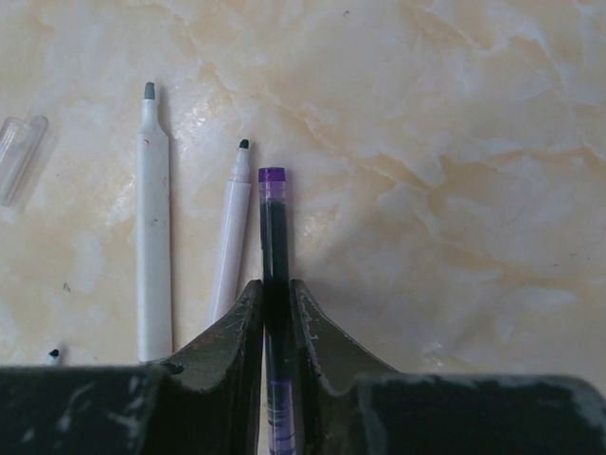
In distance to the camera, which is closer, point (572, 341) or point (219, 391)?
point (219, 391)

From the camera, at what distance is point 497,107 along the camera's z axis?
134 mm

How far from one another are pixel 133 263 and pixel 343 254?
0.280ft

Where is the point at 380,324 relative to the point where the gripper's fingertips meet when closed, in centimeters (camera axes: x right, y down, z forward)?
(3.6, 1.3, -0.3)

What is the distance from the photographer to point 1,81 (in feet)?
0.57

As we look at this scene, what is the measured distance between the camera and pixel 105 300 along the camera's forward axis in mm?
168

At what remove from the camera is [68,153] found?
0.17m

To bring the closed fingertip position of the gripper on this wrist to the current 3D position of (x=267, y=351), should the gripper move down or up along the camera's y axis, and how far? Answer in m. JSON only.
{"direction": "down", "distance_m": 0.024}

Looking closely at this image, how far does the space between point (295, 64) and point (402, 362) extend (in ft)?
0.37

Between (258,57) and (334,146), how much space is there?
0.04 metres

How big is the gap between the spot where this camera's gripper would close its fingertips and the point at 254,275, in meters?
0.01

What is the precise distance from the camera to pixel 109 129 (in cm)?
16.3

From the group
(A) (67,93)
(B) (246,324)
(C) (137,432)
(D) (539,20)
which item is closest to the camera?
(C) (137,432)

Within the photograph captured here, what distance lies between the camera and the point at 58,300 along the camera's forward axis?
173mm

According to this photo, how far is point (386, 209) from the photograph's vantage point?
143 mm

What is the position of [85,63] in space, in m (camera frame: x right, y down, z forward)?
(-0.089, -0.067, 0.164)

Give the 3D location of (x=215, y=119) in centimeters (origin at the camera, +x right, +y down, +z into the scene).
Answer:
(-3.3, -4.0, 15.4)

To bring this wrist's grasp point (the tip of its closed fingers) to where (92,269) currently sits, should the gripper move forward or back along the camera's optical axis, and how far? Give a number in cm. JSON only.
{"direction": "forward", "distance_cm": 2.0}

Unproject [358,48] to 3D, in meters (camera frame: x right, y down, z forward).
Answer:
(0.019, -0.061, 0.142)

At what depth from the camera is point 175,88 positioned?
0.16 m

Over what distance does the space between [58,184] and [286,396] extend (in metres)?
0.13

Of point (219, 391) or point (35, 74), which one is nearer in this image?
point (219, 391)

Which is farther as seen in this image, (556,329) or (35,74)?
(35,74)

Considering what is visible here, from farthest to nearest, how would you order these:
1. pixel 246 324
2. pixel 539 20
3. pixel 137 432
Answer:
pixel 539 20 → pixel 246 324 → pixel 137 432

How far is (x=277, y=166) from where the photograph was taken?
150 millimetres

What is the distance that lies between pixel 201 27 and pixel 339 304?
0.377 feet

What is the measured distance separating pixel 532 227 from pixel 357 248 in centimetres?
5.7
